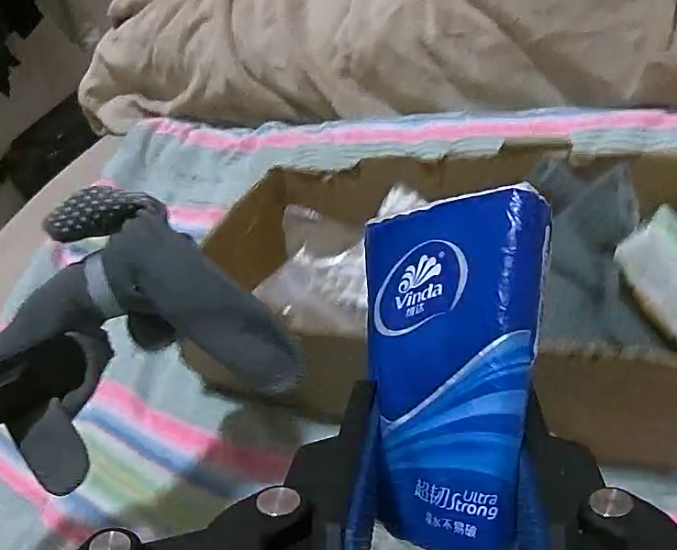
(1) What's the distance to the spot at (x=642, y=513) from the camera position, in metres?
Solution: Along the camera's viewing axis, the spot at (x=642, y=513) is 0.069 m out.
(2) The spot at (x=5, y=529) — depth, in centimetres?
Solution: The distance from the camera to the spot at (x=5, y=529) is 29.0 cm.
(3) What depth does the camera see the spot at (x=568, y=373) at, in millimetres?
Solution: The spot at (x=568, y=373) lies at roughly 157 mm from the camera.
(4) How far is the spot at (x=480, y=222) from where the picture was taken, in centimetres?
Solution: The distance between the lens and the spot at (x=480, y=222) is 10.4 cm.
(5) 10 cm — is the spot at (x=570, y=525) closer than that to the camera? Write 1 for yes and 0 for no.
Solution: 1
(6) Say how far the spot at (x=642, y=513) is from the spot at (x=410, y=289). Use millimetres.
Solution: The actual distance between the spot at (x=642, y=513) and the spot at (x=410, y=289) is close to 61 mm.
